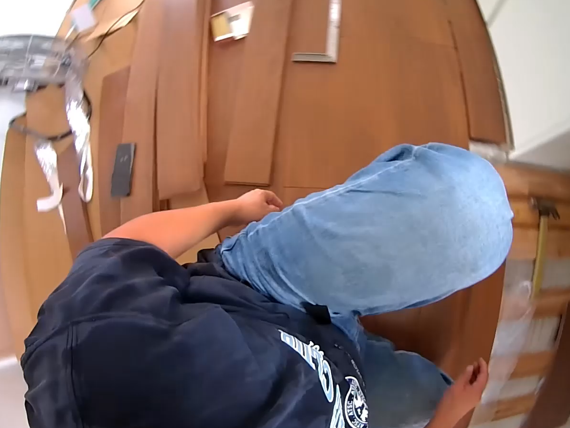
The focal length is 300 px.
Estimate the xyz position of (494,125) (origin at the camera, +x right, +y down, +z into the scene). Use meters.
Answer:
(0.604, -0.255, 0.673)

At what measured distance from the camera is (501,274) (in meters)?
0.650

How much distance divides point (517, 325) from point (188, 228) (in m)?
0.911

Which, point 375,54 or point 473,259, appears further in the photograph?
point 375,54

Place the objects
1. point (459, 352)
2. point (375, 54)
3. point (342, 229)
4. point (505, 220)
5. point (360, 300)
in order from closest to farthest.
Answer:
point (505, 220), point (342, 229), point (360, 300), point (459, 352), point (375, 54)

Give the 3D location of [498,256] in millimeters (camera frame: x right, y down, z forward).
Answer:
(182, 37, 203)

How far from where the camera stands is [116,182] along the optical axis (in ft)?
2.615

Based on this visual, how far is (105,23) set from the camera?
3.083 ft

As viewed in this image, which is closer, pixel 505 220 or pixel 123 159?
pixel 505 220

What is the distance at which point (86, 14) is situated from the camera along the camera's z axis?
3.335ft

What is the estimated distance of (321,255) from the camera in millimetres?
300

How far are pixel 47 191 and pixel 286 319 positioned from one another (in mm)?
1144

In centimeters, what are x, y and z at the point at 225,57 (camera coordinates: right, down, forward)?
(-18.4, -48.2, 81.4)

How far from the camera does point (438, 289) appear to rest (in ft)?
0.777

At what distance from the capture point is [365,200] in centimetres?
27.5

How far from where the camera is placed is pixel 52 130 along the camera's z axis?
3.341 feet

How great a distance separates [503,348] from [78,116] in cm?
163.0

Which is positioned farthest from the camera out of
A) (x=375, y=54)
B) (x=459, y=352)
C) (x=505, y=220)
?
(x=375, y=54)

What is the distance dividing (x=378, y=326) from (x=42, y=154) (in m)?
1.377

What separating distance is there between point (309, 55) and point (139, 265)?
735 mm

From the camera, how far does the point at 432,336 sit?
68.1 centimetres

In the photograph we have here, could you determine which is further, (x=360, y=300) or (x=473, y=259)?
(x=360, y=300)

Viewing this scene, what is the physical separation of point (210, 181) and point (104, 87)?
611 millimetres
